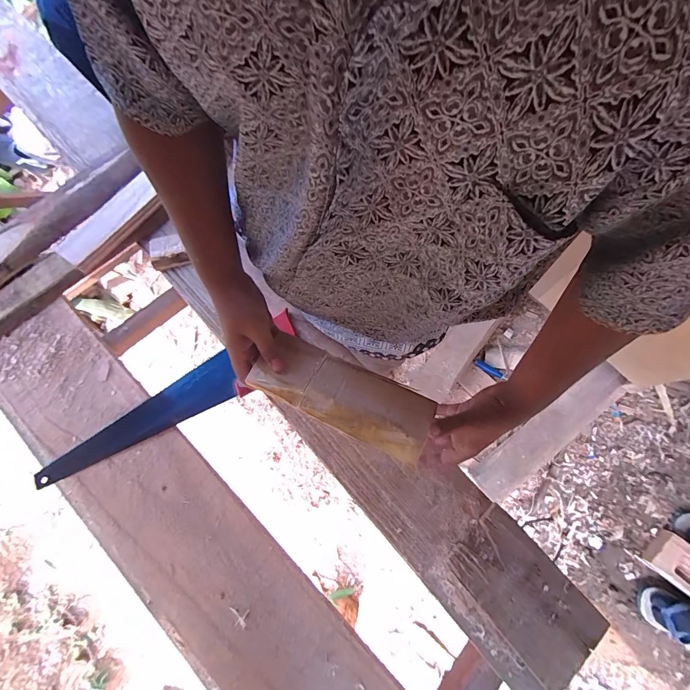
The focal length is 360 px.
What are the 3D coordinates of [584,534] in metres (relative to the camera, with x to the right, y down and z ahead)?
(0.791, 0.626, 1.174)

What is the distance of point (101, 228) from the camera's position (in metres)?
0.648

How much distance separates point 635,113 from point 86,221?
31.62 inches

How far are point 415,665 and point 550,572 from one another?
1209 millimetres

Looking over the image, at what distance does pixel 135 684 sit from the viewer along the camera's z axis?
1.738 metres

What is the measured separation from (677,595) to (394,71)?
162.7cm

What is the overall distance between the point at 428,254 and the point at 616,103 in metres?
0.138

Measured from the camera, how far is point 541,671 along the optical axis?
0.457 metres

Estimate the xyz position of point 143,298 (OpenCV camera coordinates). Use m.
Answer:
(-0.951, -0.219, 1.675)

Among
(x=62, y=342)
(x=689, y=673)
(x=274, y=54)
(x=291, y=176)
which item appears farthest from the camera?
(x=689, y=673)

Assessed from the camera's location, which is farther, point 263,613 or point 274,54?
point 263,613

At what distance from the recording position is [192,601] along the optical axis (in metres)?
0.518

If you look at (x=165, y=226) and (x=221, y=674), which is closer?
(x=221, y=674)

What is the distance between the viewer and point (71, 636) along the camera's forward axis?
72.43 inches

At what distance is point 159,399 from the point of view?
0.596 meters

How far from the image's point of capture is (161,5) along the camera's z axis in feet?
0.637

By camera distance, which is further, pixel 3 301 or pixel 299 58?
pixel 3 301

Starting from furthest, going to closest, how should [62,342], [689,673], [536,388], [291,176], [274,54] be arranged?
[689,673]
[62,342]
[536,388]
[291,176]
[274,54]

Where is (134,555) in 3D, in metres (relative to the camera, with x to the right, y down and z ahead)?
(-0.316, 0.317, 0.533)

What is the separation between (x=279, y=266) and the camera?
33.8 centimetres

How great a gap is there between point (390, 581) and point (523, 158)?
1.461 m

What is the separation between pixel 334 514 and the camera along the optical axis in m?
1.206

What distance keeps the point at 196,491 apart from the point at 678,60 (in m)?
0.649
